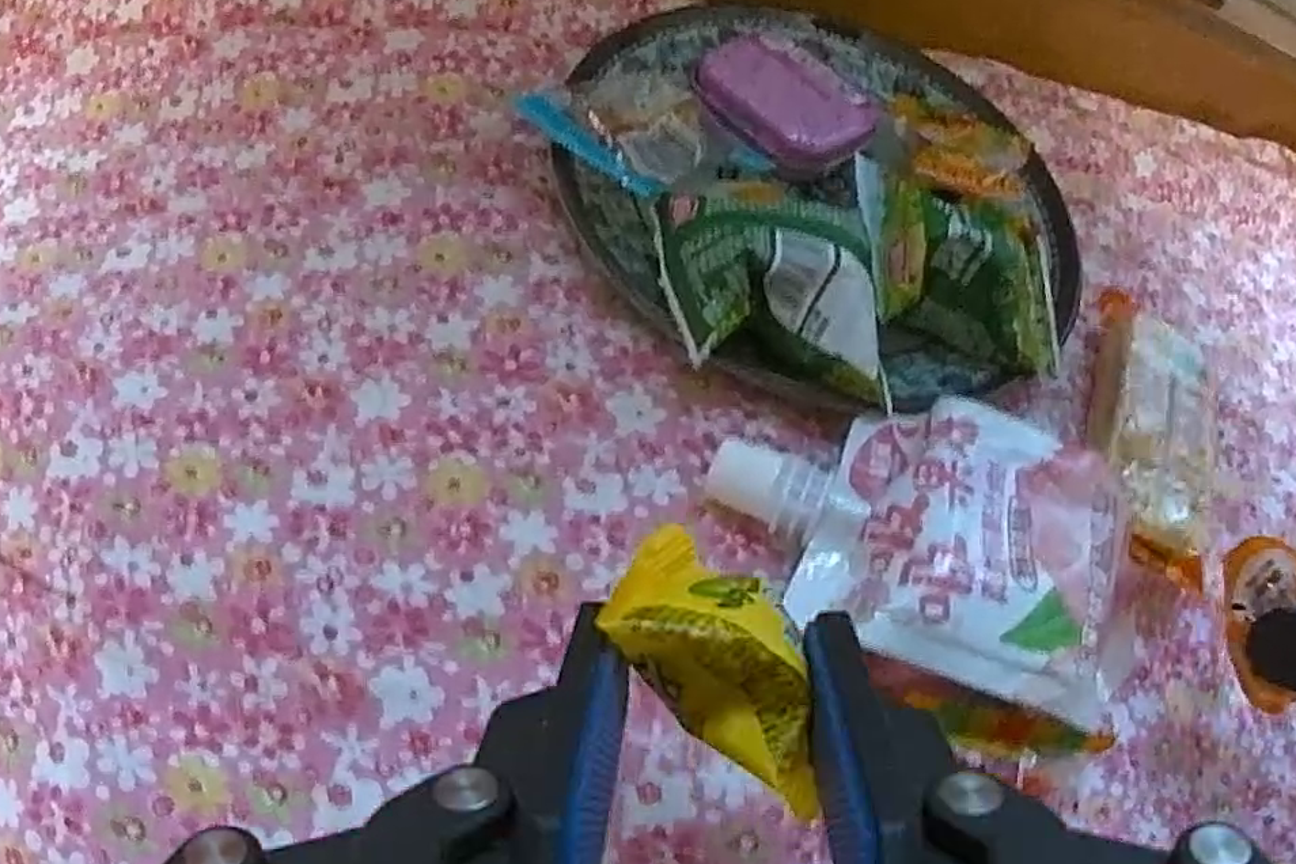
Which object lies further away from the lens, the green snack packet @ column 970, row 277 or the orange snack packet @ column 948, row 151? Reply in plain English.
It's the orange snack packet.
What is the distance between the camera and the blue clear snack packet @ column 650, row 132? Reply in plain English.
Roughly 0.232 m from the viewpoint.
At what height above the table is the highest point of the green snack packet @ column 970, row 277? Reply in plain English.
Its top is 0.038 m up.
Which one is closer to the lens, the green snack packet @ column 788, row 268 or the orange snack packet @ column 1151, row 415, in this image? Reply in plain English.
The green snack packet is nearer.
